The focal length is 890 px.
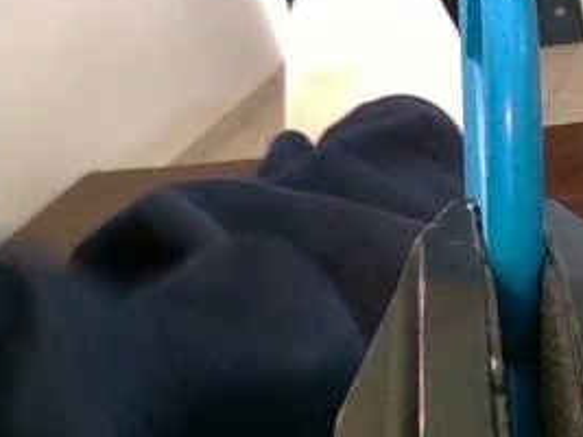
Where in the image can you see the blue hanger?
(501, 38)

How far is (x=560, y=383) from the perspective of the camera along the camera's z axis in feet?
0.250

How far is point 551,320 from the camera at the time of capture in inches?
3.18

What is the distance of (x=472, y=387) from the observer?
2.86 inches

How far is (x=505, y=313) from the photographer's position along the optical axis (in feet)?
0.282

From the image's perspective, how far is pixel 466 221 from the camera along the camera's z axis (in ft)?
0.302

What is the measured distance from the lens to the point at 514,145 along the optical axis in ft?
0.279

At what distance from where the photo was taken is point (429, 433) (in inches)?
2.74
